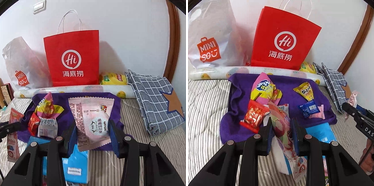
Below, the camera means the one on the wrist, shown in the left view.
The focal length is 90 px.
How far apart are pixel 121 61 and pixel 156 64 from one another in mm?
246

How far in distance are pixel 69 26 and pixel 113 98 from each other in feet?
1.376

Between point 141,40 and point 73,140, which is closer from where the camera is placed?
point 73,140

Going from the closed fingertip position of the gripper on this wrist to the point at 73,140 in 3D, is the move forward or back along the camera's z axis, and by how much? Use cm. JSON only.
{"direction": "back", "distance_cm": 4.3}

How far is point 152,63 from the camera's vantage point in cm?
43.3

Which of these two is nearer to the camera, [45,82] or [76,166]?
[76,166]

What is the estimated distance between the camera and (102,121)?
0.106 m

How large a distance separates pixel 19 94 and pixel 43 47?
0.298 m

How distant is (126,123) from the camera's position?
26.9 centimetres

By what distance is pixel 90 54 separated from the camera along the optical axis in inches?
12.49

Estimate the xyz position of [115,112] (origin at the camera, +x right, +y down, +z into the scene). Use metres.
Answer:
(0.071, 0.059, 0.264)

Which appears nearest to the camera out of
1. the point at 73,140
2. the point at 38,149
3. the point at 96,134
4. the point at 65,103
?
the point at 38,149

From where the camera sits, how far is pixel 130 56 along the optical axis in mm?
433

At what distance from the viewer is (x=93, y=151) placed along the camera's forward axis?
0.195 metres

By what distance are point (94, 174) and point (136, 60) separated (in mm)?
544

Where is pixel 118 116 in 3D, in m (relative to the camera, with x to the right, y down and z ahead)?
(0.073, 0.066, 0.242)

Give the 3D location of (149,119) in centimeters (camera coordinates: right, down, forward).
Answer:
(18.2, 8.1, 22.8)

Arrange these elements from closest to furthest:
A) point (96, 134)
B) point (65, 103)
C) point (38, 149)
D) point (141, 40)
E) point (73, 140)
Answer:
point (38, 149), point (73, 140), point (96, 134), point (65, 103), point (141, 40)

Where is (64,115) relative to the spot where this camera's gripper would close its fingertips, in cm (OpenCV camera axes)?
(-10.3, 3.4, 16.5)

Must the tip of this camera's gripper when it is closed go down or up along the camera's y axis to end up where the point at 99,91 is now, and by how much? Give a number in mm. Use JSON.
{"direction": "up", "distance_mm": 54}

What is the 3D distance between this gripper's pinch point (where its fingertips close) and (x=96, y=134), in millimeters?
23

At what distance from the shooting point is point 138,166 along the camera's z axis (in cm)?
3.8

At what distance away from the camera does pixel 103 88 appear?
1.173 ft

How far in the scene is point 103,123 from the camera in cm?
10.6

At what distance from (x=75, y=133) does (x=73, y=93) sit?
0.870 feet

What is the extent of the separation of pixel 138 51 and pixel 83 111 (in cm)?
48.1

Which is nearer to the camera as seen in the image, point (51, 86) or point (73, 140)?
point (73, 140)
